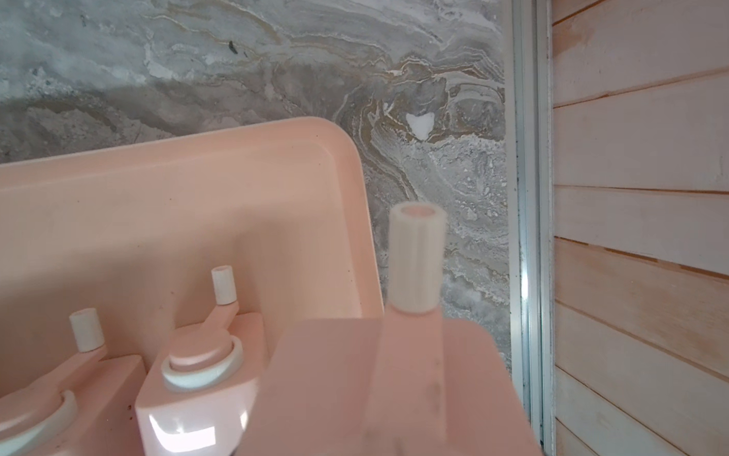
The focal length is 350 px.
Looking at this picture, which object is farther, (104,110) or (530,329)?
(530,329)

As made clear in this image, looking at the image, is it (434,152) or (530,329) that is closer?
(434,152)

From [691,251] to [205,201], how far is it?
0.328 meters

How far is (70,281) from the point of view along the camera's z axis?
0.699 ft

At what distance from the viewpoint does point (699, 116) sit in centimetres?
20.8

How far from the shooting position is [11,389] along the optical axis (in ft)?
0.705

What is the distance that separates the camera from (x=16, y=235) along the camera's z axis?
0.204 m

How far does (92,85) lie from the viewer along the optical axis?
0.204 meters

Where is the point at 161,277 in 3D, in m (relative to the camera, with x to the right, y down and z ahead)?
(-0.124, 0.028, 0.223)

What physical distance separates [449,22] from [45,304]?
30.5cm

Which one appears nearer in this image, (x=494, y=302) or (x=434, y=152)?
(x=434, y=152)

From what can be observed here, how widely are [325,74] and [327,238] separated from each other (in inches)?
4.00

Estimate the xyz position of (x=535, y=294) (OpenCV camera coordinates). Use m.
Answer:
(0.163, 0.059, 0.316)

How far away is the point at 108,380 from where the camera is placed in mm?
199

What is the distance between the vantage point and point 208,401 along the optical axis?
0.525 feet

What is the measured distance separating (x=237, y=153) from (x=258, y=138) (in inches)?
0.67

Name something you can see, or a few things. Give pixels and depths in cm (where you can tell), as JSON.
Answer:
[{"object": "pink sharpener", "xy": [385, 407]}, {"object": "pink tray", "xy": [129, 155], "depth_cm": 18.7}]

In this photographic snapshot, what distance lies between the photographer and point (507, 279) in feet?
0.936
